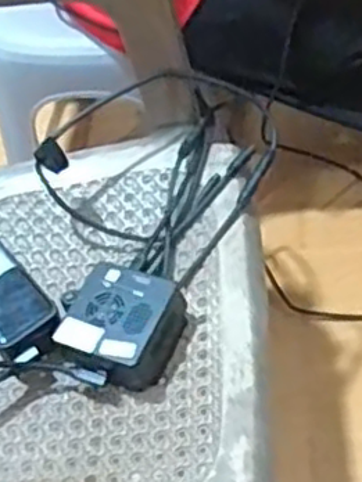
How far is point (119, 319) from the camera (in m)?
0.603
